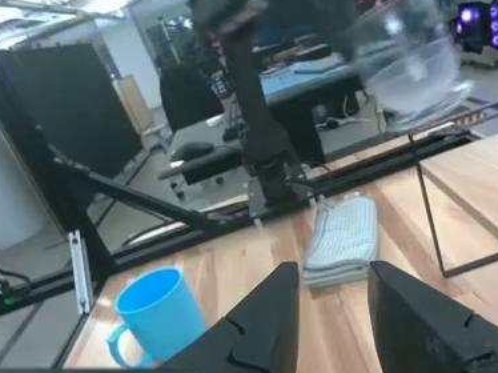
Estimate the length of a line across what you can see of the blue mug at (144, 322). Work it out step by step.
True size: about 10.5 cm
Edges: (108, 341), (193, 298)
Size in the image = sqrt((193 - 108)^2 + (341 - 298)^2) = 95 px
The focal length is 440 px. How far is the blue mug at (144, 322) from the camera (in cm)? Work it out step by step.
Depth = focal length * true size / size in the image = 440 * 10.5 / 95 = 48.6 cm
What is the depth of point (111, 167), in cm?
438.6
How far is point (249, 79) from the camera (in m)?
0.68
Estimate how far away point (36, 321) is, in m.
0.76
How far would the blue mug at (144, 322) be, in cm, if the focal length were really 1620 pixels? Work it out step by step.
Depth = focal length * true size / size in the image = 1620 * 10.5 / 95 = 179.1 cm
